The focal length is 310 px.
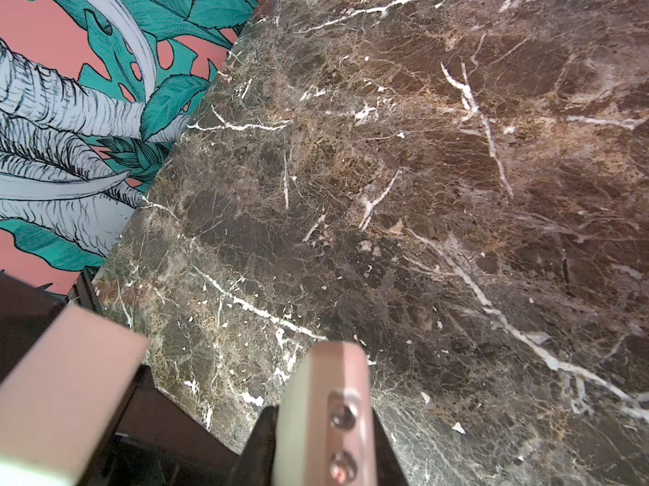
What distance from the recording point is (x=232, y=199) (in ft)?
1.503

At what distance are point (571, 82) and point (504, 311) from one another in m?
0.193

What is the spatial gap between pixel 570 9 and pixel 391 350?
1.089 ft

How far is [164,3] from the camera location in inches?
22.29

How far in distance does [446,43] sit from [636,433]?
0.354m

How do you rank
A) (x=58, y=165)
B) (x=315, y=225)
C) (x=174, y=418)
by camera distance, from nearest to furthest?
(x=174, y=418), (x=315, y=225), (x=58, y=165)

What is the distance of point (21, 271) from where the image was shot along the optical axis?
0.572 m

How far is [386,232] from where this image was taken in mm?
312

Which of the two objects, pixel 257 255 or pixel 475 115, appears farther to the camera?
pixel 257 255

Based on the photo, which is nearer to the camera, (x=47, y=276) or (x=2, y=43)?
(x=2, y=43)

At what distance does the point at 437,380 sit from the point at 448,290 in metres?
0.068

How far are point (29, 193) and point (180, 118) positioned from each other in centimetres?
30.2

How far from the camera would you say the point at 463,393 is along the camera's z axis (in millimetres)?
236

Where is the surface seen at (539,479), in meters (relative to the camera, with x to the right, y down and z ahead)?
(0.137, 0.141, 0.201)

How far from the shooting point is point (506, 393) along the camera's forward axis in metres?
0.224

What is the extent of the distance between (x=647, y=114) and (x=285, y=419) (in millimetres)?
321

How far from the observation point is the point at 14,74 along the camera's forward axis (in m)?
0.469

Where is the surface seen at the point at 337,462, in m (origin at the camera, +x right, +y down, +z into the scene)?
(0.002, 0.039, 0.059)

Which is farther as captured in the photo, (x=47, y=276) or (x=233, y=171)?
(x=47, y=276)

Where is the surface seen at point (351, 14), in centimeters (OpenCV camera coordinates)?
(3.9, -31.2, 45.4)

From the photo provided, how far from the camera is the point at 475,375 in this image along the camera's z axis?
236 mm

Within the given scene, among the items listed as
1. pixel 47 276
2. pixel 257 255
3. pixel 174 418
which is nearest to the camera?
pixel 174 418

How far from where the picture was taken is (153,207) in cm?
57.7
